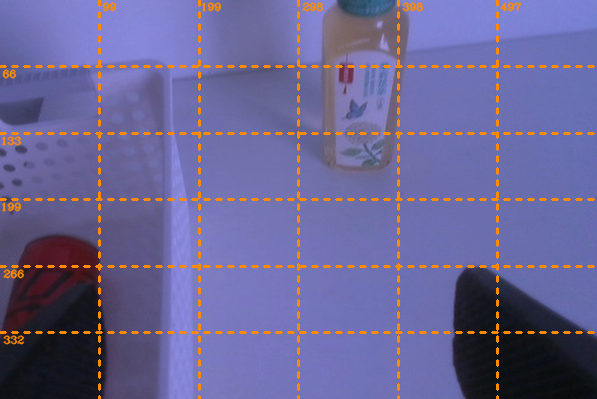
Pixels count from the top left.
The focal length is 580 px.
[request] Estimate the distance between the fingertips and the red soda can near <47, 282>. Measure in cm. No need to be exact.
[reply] 31 cm.
